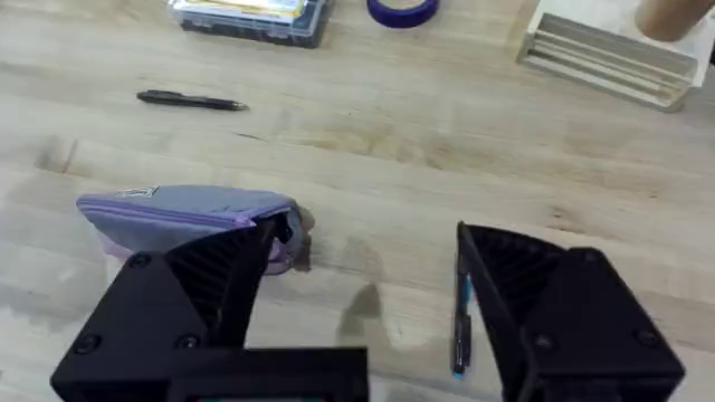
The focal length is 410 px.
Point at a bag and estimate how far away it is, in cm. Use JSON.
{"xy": [178, 212], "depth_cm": 37.3}
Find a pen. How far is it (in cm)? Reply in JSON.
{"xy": [460, 324], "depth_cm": 39.8}
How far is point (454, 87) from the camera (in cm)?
49.7
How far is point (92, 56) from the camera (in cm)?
55.6
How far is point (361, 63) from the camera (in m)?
0.519
